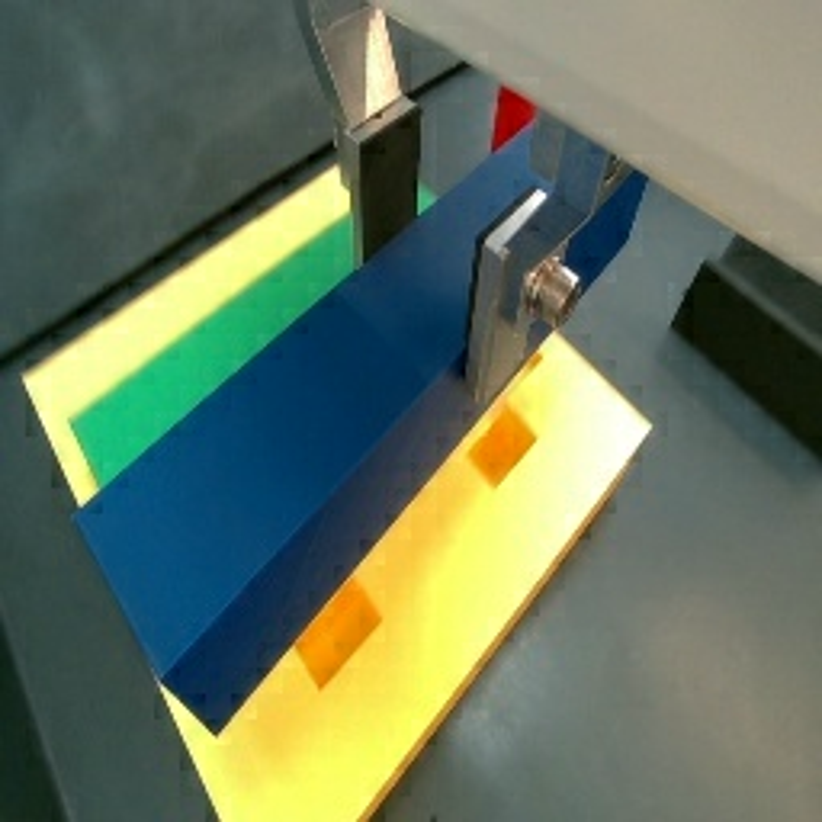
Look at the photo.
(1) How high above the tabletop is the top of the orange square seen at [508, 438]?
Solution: 5.2 centimeters
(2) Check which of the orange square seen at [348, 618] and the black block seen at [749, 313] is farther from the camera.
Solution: The black block
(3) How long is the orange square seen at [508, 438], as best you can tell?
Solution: 3.0 centimeters
